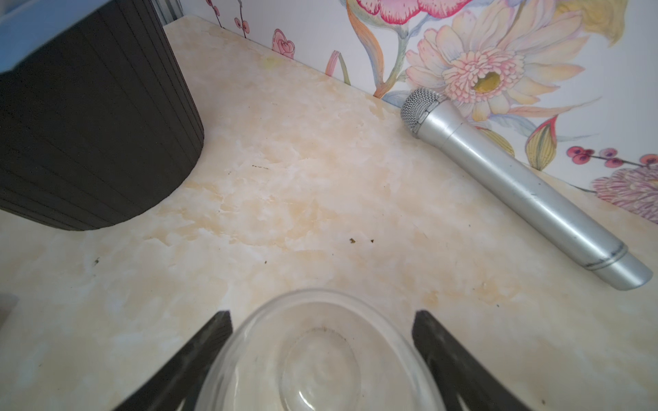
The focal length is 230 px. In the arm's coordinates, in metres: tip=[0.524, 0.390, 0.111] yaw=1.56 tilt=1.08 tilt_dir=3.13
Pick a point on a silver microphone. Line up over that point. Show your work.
Silver microphone: at (433, 117)
Where the gripper would land: (321, 346)
Offset right in the image ≈ 0.113 m
Offset up in the image ≈ 0.188 m
Image right, in the arm's axes = (cos(yaw), sin(yaw)) = (cos(1.56), sin(1.56)) = (0.011, 1.000)
Image up, in the arm's axes = (-sin(yaw), cos(yaw)) = (-1.000, 0.011)
Move = offset right × image right + offset up × image up = 0.113 × (0.011, 1.000) + 0.188 × (-1.000, 0.011) = (-0.187, 0.115) m
Target = tip + move = (0.524, 0.390) + (-0.187, 0.115) = (0.337, 0.505) m
Distance to move = √((-0.187)² + 0.115²) = 0.220 m
Lined up to begin with (within 0.02 m)? 0.220 ≥ 0.02, so no
